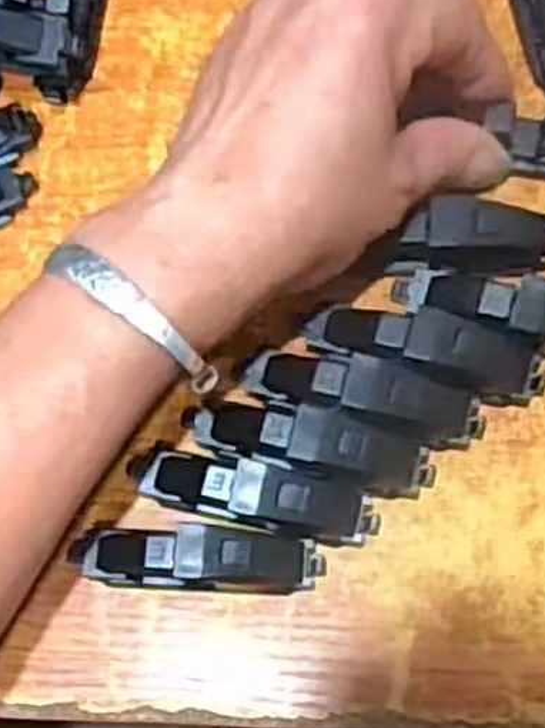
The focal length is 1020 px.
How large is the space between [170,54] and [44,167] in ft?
0.202

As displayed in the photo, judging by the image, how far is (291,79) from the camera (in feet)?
0.998

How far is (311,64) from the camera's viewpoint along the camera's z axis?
0.303 metres

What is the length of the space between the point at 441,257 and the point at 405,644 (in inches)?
5.04

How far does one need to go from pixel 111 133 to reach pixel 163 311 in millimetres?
123

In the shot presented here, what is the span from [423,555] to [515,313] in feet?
0.269

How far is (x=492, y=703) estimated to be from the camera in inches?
12.58

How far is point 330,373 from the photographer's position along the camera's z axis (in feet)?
1.104

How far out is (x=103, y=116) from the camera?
389 mm

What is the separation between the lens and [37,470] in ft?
0.912

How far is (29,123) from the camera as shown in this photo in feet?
1.253

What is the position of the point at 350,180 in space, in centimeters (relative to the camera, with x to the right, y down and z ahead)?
(2.1, -5.0, 30.9)

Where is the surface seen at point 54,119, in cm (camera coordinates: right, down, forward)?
(-7.9, -8.6, 38.8)

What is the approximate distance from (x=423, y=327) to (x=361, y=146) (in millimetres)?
60

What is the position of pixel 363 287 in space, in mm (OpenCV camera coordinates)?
(30, -24, 365)

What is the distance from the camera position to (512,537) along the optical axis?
336mm

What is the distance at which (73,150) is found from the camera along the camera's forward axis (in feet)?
1.260

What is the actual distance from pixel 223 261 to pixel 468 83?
11.0 cm
